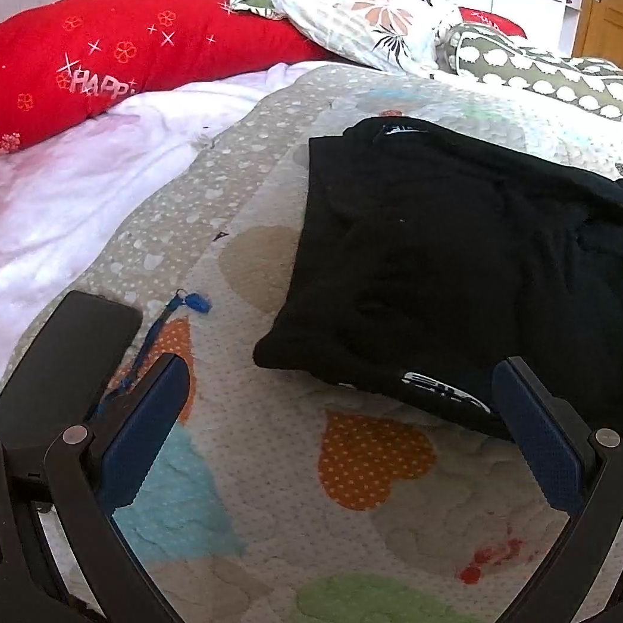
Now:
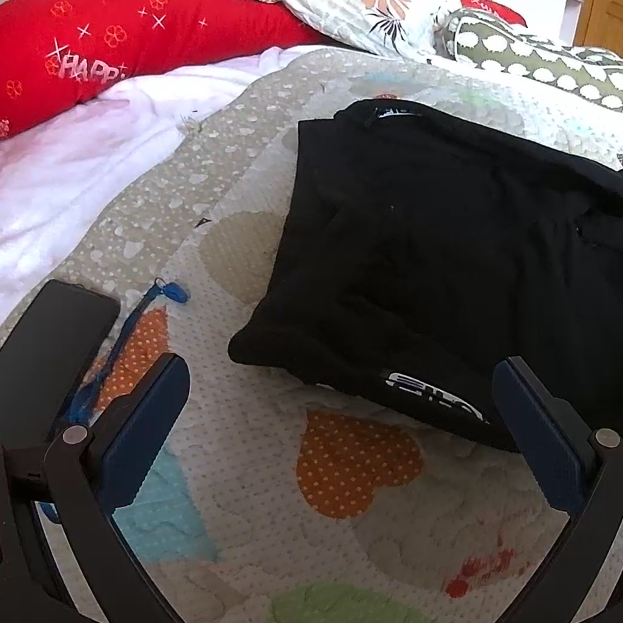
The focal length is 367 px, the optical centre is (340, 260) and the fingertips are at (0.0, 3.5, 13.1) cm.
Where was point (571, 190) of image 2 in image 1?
[571, 200]
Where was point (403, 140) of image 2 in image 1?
[410, 156]
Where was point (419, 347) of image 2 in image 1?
[432, 349]
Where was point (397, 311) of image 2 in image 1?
[409, 317]
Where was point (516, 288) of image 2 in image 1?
[520, 293]
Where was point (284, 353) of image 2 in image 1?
[305, 357]
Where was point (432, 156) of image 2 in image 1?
[438, 171]
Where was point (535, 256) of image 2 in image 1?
[539, 263]
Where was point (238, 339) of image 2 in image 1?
[261, 346]
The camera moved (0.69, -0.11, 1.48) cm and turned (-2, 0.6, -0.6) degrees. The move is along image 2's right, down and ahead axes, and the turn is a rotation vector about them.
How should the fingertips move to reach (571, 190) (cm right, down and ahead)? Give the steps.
Same point in image 1: (571, 200)
Lens distortion: too large to triangulate
Depth ≈ 25.7 cm
Right of the camera ≈ 19.1 cm
Down from the camera ≈ -5.8 cm
From the fingertips = (right, down, depth) - fingertips = (19.1, -5.8, 25.7) - (0.0, 3.5, 13.1) = (19.1, -9.3, 12.6) cm
Between the fingers? no
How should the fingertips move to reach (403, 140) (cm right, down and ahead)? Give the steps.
Same point in image 1: (410, 156)
Lens distortion: small
Without the rotation = (410, 156) rotated by (2, -0.6, 0.6) degrees = (408, 143)
Parallax in x = 408 - 403 = 5 px, too small to triangulate
Depth ≈ 32.1 cm
Right of the camera ≈ 5.8 cm
Down from the camera ≈ -10.9 cm
From the fingertips = (right, down, depth) - fingertips = (5.8, -10.9, 32.1) - (0.0, 3.5, 13.1) = (5.8, -14.4, 19.0) cm
Between the fingers? no
